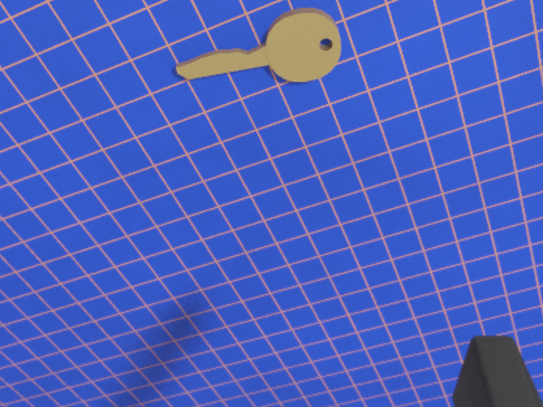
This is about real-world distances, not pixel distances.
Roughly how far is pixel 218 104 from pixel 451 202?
9.4cm

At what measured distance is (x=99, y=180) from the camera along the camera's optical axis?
24.2cm

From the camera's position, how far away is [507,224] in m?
0.260

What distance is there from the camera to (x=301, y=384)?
326mm

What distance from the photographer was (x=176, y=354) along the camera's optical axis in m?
0.309

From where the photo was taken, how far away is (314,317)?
0.294 metres

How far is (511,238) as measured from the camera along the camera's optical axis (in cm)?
26.5

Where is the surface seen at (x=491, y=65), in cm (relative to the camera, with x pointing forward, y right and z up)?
(21.6, 6.8, 4.3)

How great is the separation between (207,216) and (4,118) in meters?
0.078

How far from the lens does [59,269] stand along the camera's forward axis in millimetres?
271

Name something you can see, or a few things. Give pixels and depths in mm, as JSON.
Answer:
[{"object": "key", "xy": [279, 50], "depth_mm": 207}]

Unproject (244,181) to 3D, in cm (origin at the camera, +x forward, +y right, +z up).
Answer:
(24.4, -1.0, 0.8)

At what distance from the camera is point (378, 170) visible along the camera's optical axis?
24.2cm
